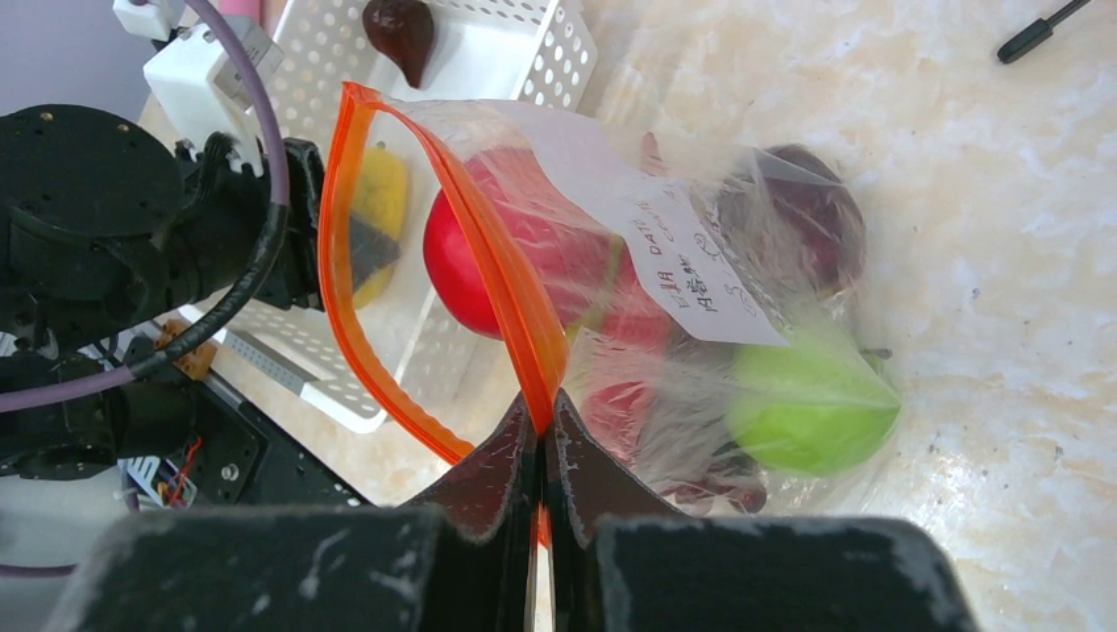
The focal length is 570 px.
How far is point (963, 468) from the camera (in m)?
0.28
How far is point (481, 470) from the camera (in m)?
0.09
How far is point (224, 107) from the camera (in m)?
0.27
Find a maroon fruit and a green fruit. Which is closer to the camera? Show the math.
Maroon fruit: at (393, 33), depth ≈ 40.7 cm
Green fruit: at (827, 421), depth ≈ 26.1 cm
Depths: 26.1 < 40.7
Closer to the camera: green fruit
